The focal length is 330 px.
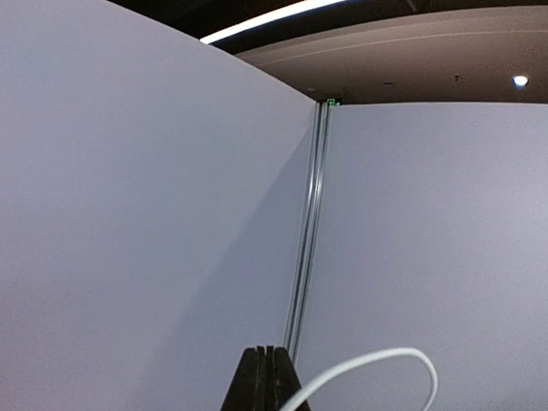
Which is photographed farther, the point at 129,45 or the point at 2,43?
the point at 129,45

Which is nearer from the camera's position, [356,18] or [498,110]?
[498,110]

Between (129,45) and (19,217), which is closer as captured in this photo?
(19,217)

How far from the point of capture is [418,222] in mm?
683

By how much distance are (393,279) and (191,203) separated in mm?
473

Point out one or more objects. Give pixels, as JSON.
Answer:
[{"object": "white cable", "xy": [373, 359]}]

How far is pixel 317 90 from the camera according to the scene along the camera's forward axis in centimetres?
382.0

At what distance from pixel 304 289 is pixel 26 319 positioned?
26.04 inches

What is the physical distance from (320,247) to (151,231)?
0.460 meters

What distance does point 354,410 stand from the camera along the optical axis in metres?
0.725

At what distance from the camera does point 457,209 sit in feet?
2.057

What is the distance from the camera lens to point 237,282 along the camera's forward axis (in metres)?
0.694

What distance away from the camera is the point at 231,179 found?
64.8 centimetres

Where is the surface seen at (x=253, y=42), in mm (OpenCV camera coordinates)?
(-209, -1743, 3221)

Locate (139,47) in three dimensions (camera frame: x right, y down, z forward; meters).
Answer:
(-0.217, -0.254, 0.460)

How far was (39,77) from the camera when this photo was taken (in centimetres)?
35.1

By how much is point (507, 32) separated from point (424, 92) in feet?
4.759

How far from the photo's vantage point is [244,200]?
68.4 centimetres
